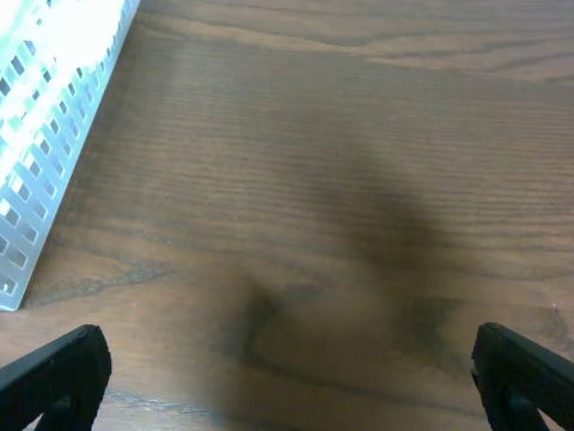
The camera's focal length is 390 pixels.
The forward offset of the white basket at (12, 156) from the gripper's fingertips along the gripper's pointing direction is 9.1 centimeters.
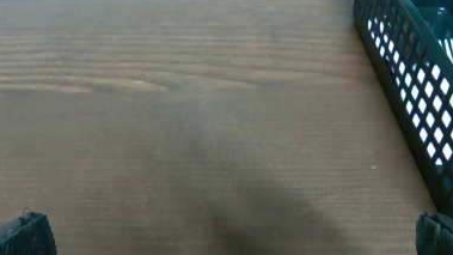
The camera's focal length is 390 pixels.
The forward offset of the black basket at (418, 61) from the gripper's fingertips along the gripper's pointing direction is 16.1 centimeters.
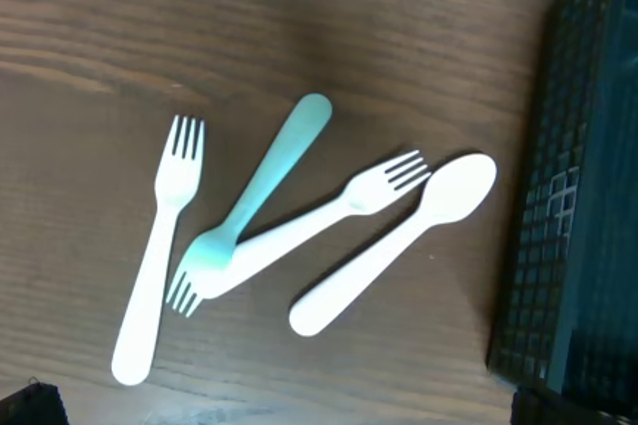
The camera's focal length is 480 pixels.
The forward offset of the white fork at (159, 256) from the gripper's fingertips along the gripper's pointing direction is 18.5 centimeters.
